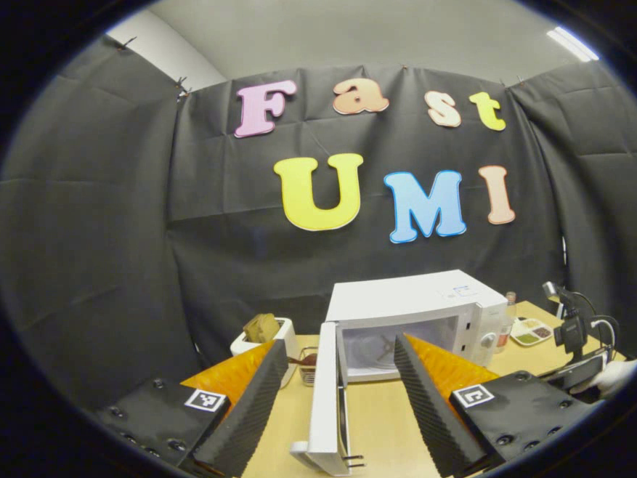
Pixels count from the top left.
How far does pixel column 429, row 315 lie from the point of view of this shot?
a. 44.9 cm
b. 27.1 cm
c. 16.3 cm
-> a
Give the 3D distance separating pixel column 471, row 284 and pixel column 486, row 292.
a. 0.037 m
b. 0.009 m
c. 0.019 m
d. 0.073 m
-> d
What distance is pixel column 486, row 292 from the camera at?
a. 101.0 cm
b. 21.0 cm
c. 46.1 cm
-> c
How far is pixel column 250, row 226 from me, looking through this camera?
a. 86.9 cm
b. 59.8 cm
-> a
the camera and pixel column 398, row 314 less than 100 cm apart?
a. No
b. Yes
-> b
